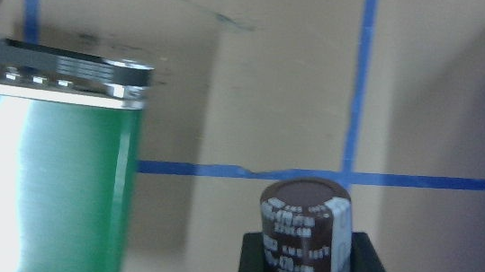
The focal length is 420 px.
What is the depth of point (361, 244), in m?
0.134
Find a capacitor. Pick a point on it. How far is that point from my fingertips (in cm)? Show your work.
Where the fingertips would meet: pixel (305, 257), depth ≈ 16.0 cm
Capacitor: pixel (306, 211), depth ≈ 11.9 cm
Forward = object depth - fingertip depth = 11.9 - 16.0 = -4.1 cm
Right of the fingertips ≈ -0.2 cm
Down from the fingertips ≈ -2.8 cm
Distance = √(forward² + right² + down²) = √((-4.1)² + (-0.2)² + (-2.8)²) = 5.0 cm
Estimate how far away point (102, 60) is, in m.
0.232
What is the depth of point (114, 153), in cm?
23.4
